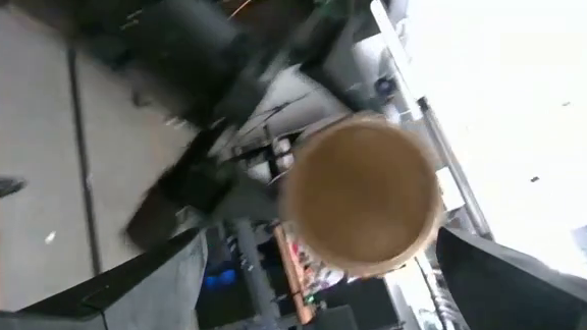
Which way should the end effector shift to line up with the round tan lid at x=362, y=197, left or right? right
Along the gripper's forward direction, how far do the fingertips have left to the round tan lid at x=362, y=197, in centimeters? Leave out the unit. 2.1
